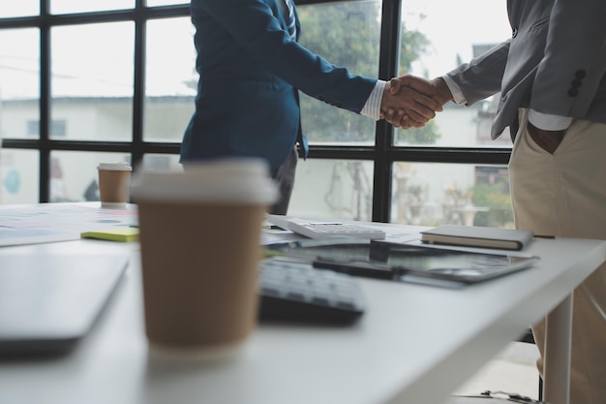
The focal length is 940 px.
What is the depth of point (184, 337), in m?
0.654
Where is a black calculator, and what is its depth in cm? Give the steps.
Position in the image: (307, 294)
Edges: (258, 284), (363, 304)
Size in pixels = sqrt((363 - 258)**2 + (304 - 284)**2) = 107 px
Physical size ~ 8.5 cm
Depth = focal length * physical size / size in pixels = 940 * 8.5 / 107 = 74.7 cm
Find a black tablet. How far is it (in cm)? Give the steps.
Position in the image: (405, 262)
Edges: (271, 250), (530, 265)
Size in pixels = sqrt((530 - 271)**2 + (265 - 250)**2) = 259 px
Physical size ~ 26.7 cm
Depth = focal length * physical size / size in pixels = 940 * 26.7 / 259 = 96.9 cm
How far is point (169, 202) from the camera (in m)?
0.635
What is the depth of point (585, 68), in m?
1.385
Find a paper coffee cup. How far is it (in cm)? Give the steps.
Position in the image: (202, 254)
Edges: (191, 357), (214, 161)
Size in pixels = sqrt((214 - 191)**2 + (357 - 161)**2) = 197 px
Physical size ~ 13.5 cm
Depth = focal length * physical size / size in pixels = 940 * 13.5 / 197 = 64.4 cm
